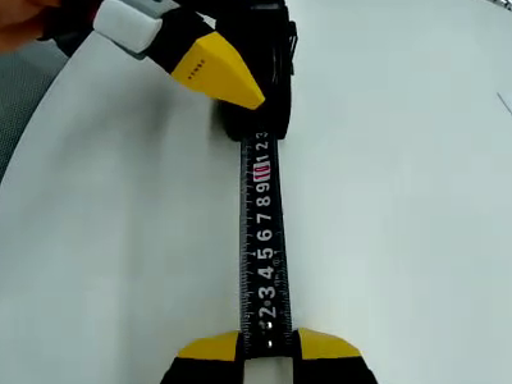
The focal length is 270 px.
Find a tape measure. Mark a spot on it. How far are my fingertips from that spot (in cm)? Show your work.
Where the fingertips would meet: pixel (279, 327), depth ≈ 12.5 cm
Tape measure: pixel (264, 274), depth ≈ 12.2 cm
Forward = object depth − fingertip depth = 12.2 − 12.5 = -0.3 cm
Right of the fingertips ≈ -0.7 cm
Down from the fingertips ≈ -2.9 cm
Straight-line distance = √(forward² + right² + down²) = √((-0.3)² + (-0.7)² + (-2.9)²) = 3.0 cm
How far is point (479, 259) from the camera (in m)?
0.132
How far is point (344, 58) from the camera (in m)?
0.224
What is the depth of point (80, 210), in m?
0.168
